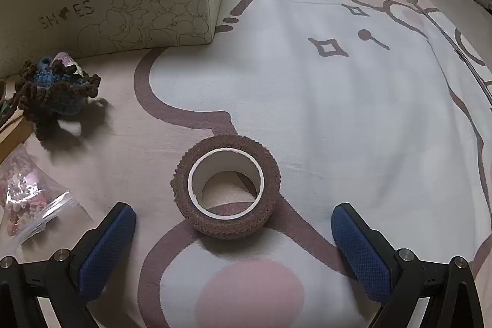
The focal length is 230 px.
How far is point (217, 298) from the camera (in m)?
0.079
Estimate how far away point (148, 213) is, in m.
0.098
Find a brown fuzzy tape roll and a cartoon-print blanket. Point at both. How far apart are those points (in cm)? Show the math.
Brown fuzzy tape roll: at (217, 154), depth ≈ 9.4 cm
Cartoon-print blanket: at (321, 66), depth ≈ 14.8 cm
Difference across the image ≈ 8.8 cm
Depth difference = 14.8 - 9.4 = 5.4 cm
Total distance = √(difference across the image² + depth difference²) = √(8.8² + 5.4²) = 10.3 cm
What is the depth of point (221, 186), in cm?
10.6
